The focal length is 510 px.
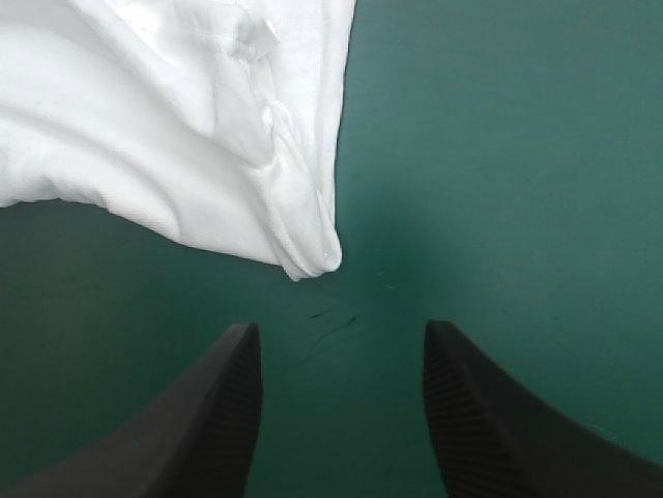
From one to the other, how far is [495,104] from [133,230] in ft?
0.654

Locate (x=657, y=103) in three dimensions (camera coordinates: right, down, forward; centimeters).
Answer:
(15.6, -5.8, 24.6)

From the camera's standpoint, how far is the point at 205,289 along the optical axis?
273 mm

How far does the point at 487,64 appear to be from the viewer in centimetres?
25.4

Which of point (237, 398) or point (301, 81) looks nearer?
point (237, 398)

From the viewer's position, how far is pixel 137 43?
26.9 centimetres

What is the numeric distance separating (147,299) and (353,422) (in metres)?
0.127

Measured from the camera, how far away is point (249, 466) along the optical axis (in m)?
0.109

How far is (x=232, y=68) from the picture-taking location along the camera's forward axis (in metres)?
0.265

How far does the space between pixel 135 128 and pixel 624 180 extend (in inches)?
9.76

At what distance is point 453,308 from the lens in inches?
10.24

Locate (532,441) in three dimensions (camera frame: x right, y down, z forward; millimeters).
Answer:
(28, 30, 71)

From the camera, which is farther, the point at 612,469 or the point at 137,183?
the point at 137,183

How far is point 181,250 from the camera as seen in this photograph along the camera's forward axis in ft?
0.899

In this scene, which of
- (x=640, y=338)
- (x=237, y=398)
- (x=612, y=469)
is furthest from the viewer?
(x=640, y=338)

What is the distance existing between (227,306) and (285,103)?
111 mm

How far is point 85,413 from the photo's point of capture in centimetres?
28.0

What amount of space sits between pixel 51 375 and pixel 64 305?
39mm

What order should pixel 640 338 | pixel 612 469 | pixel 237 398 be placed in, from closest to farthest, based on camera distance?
pixel 612 469 < pixel 237 398 < pixel 640 338

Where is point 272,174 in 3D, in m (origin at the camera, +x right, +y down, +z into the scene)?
(-0.030, -0.026, 0.266)

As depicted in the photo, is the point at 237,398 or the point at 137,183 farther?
the point at 137,183

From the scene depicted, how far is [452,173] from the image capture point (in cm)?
25.8

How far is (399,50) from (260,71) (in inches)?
2.82
